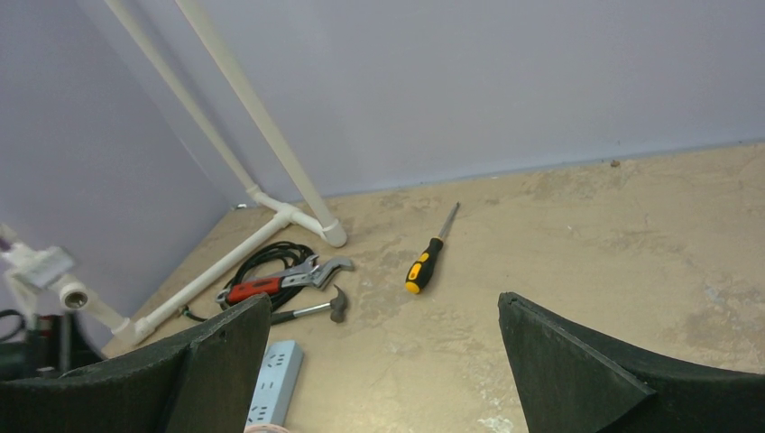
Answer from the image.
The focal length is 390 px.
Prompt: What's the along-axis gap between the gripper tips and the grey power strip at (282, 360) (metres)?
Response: 0.135 metres

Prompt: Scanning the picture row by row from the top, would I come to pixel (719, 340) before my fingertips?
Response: no

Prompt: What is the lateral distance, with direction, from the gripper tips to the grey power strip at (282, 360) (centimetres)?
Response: 13.6 centimetres left

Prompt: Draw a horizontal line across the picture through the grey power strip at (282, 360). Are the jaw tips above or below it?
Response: above

